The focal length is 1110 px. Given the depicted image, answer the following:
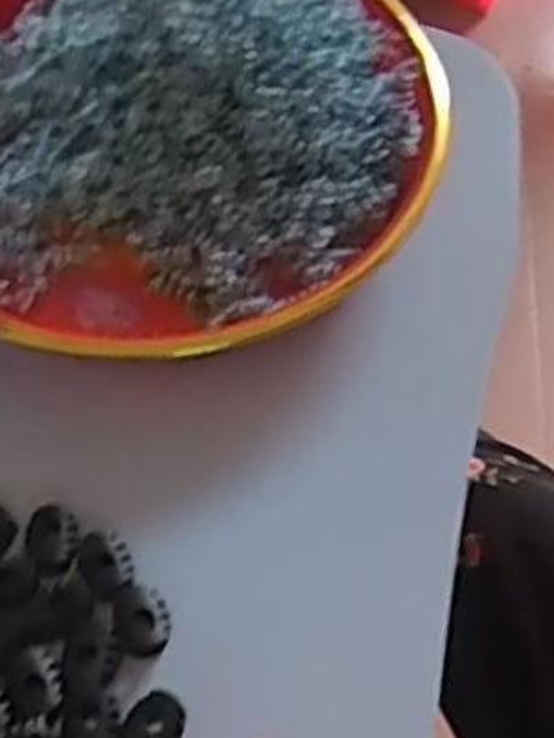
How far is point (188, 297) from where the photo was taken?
16.26 inches

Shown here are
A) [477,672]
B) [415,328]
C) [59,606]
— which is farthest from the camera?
[477,672]

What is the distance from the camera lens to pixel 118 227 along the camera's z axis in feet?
1.39

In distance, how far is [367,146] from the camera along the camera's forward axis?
1.417 feet

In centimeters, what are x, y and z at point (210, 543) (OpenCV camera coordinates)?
(-2.2, 5.8, 36.5)

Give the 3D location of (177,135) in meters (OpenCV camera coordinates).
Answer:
(-0.038, -0.087, 0.431)

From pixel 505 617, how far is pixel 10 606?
0.983 ft

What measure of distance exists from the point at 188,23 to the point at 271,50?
35 millimetres

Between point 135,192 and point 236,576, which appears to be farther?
point 135,192

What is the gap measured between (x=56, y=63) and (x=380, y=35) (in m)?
0.13

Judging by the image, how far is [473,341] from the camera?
0.41 metres

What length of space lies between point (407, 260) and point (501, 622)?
0.778ft

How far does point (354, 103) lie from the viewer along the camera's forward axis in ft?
1.43

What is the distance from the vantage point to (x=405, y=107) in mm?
437

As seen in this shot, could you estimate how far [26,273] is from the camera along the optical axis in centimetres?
41.8

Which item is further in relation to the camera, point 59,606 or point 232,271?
point 232,271

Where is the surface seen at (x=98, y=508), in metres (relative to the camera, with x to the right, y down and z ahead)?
(-0.059, 0.046, 0.364)

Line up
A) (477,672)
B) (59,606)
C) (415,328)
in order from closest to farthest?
(59,606) → (415,328) → (477,672)

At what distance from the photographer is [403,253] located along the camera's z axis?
15.98 inches

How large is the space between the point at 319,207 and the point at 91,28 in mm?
121

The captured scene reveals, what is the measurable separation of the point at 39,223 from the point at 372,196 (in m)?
0.13

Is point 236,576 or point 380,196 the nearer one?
point 236,576

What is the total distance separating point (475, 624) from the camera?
56.6 centimetres
